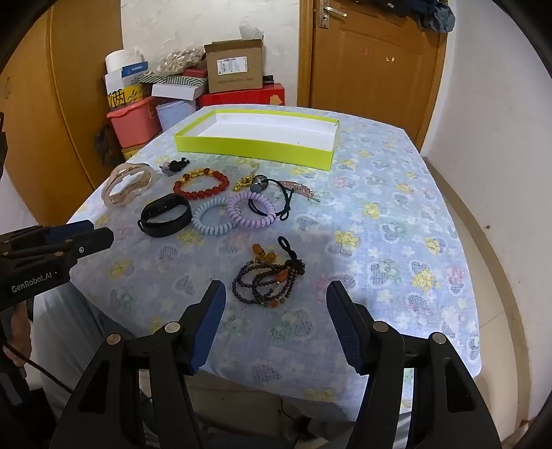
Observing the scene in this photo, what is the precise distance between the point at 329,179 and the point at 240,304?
20.2 centimetres

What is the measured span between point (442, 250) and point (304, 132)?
322mm

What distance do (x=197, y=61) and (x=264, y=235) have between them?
893 mm

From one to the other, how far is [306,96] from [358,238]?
1.04m

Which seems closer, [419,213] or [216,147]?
[419,213]

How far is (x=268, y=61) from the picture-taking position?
2.659 feet

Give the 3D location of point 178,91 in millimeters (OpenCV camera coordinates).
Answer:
(-401, -584, 675)

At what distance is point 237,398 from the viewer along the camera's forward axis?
1.511 ft

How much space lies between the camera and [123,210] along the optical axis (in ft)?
0.80

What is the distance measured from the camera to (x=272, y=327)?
15.2cm

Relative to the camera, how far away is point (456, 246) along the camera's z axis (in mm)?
198

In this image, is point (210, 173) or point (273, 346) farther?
point (210, 173)

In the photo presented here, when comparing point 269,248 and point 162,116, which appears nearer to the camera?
point 269,248

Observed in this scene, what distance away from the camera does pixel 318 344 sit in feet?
0.47

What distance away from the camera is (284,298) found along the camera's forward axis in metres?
0.17

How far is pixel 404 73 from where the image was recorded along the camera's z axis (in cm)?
78.1

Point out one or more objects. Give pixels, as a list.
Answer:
- black elastic cord [276,204]
- dark beaded bracelet [267,280]

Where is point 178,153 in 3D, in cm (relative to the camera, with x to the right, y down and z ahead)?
(-17.4, -14.2, 34.0)
